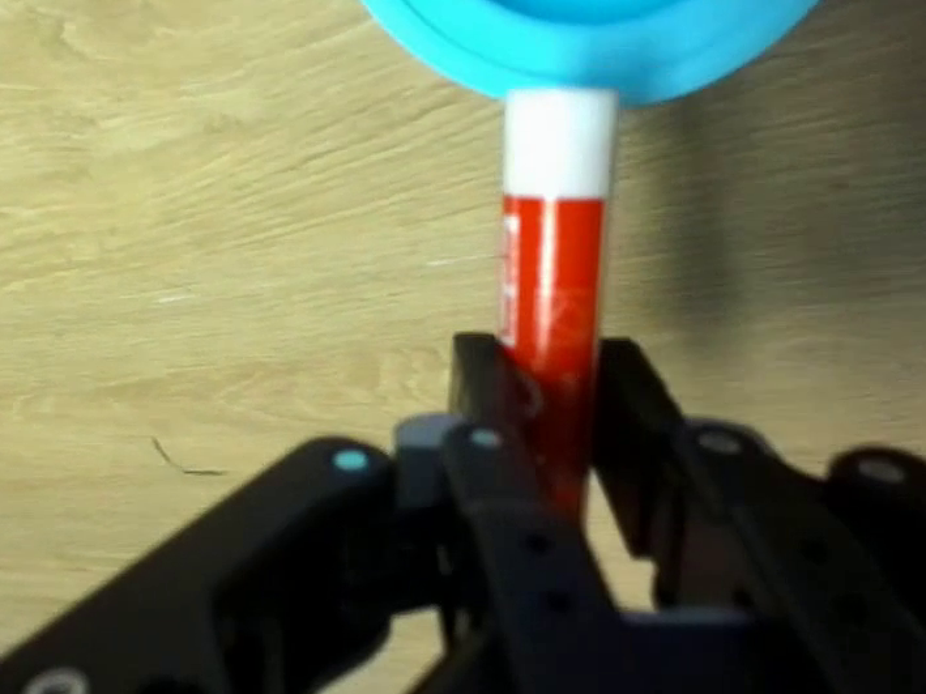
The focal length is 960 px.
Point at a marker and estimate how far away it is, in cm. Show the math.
Location: (559, 120)
Edge pixels: (501, 298), (599, 305)
Span in pixels = √((599 − 501)² + (305 − 298)²) = 98 px
Actual span ≈ 1.6 cm
Distance = focal length × actual span / span in pixels = 960 × 1.6 / 98 = 15.7 cm
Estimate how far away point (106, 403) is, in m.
0.43
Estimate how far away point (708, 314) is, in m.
0.30
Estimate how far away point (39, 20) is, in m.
0.31
